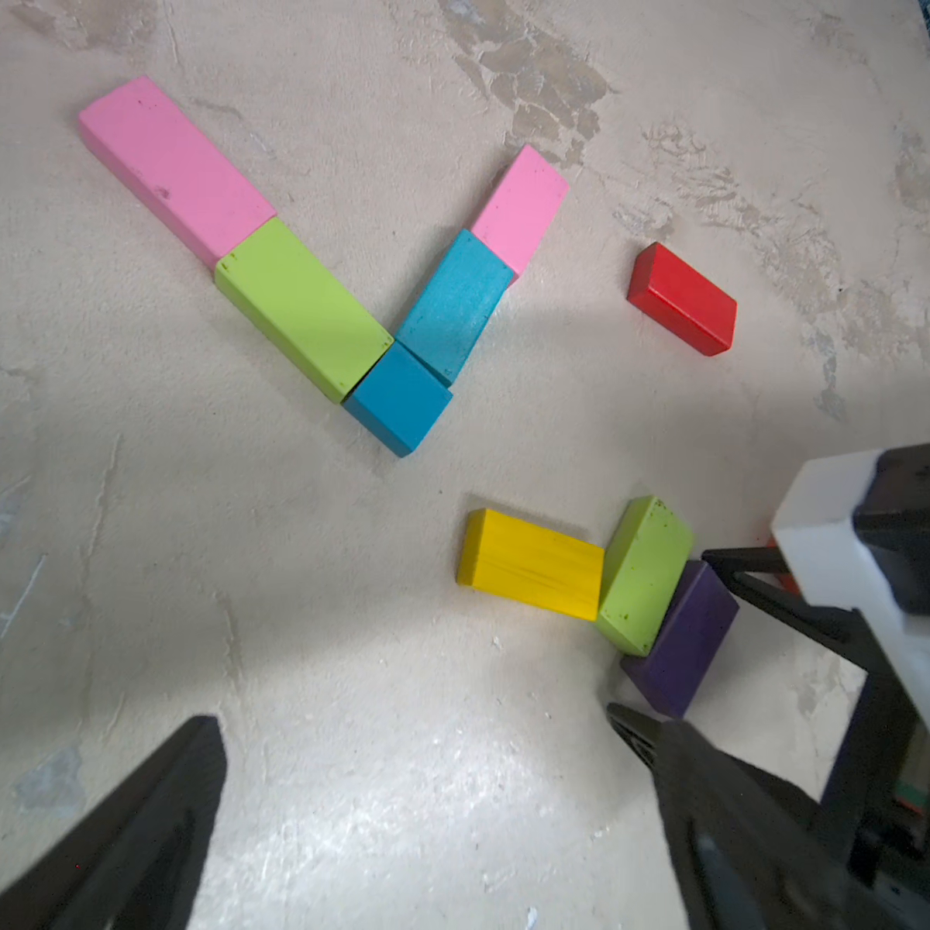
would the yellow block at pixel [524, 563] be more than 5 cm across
Nope.
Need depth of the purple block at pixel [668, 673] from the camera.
22.0 cm.
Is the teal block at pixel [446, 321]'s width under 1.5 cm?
Nope.
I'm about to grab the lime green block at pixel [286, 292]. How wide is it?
3.1 cm.
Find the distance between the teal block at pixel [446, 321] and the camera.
21.0 cm.
